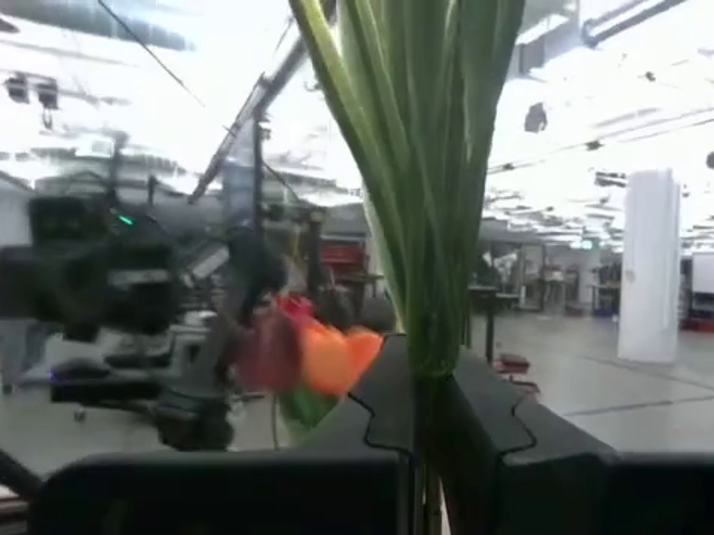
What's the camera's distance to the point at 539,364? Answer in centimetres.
487.9 cm
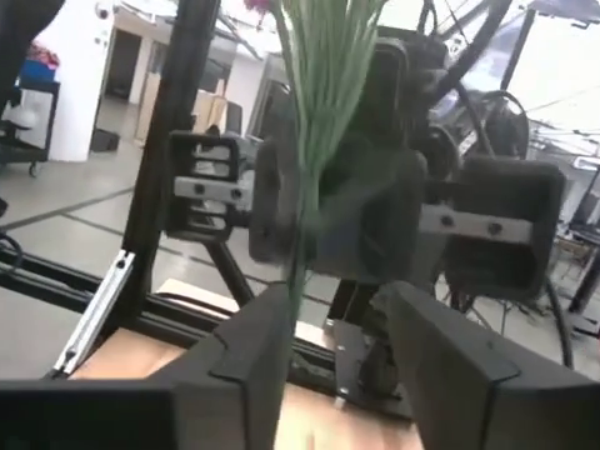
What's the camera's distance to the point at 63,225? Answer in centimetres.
270.0 cm
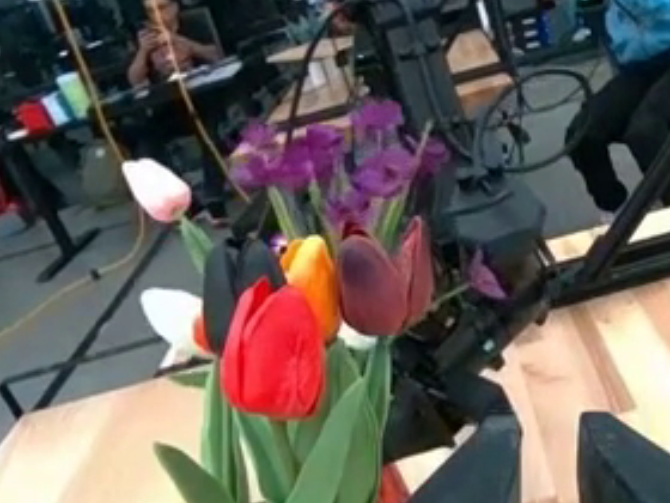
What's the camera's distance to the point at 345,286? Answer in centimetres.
29.9 cm
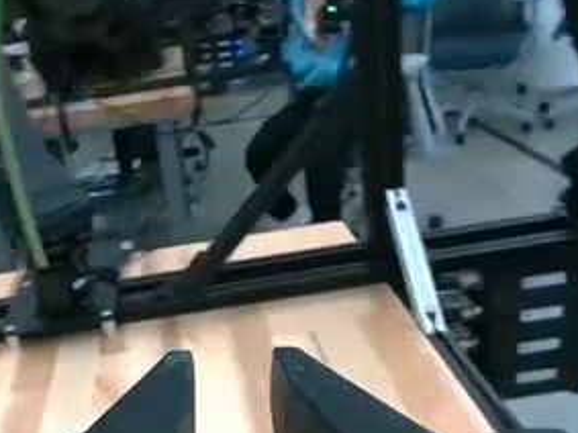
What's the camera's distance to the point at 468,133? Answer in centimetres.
403.8 cm
